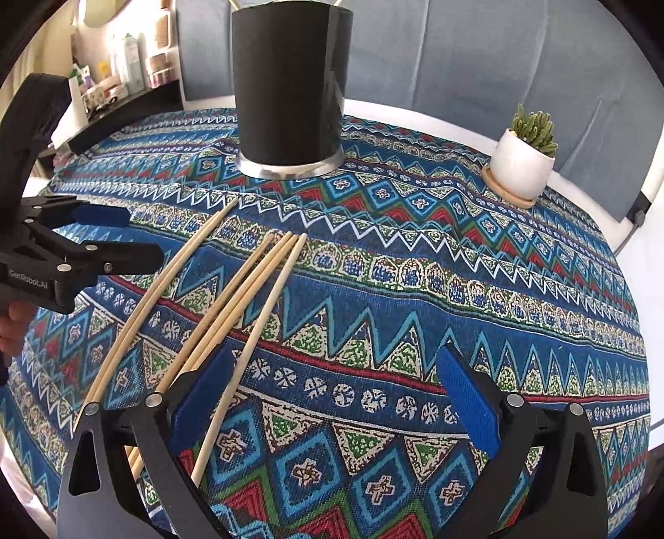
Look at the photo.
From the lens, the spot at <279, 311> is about fourteen centimetres away.
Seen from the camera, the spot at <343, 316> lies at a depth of fourteen centimetres.
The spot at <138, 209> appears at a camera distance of nineteen centimetres.
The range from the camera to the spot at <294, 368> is twelve centimetres.
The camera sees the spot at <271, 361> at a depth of twelve centimetres.
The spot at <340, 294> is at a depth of fifteen centimetres.
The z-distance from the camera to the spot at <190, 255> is sixteen centimetres.
